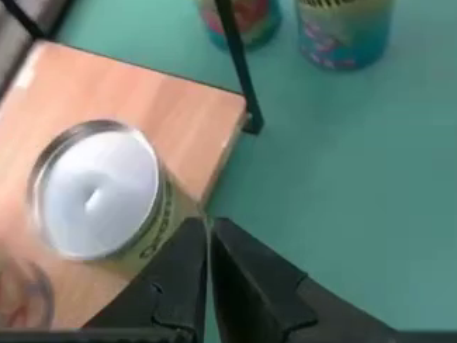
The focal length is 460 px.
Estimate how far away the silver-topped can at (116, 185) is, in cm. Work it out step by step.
True size ≈ 6.2 cm
Endpoints: (51, 245), (154, 152)
Apparent size = √((154 - 51)² + (245 - 152)²) = 139 px
Depth = focal length · true size / apparent size = 460 · 6.2 / 139 = 20.5 cm
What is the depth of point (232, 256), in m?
0.083
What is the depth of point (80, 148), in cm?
22.1
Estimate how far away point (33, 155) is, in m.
0.348
